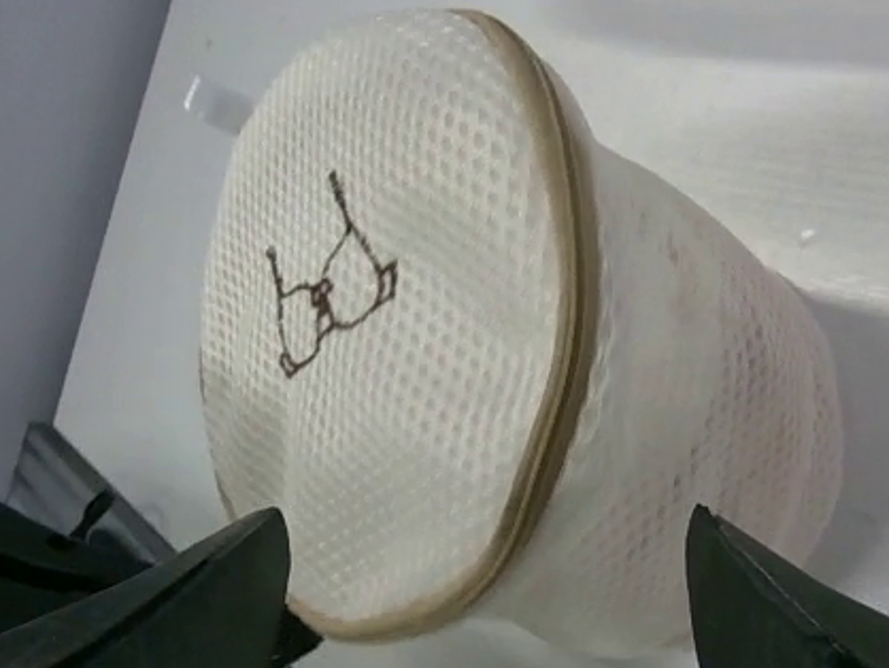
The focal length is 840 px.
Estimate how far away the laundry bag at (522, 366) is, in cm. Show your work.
Real size ~ 12.1 cm
Edges: (507, 618), (541, 60)
Size in the image = sqrt((541 - 507)**2 + (618 - 60)**2) = 559 px
Distance = focal length * real size / size in the image = 840 * 12.1 / 559 = 18.2 cm
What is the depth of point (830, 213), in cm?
29.0
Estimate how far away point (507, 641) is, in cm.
35.9
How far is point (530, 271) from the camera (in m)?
0.162
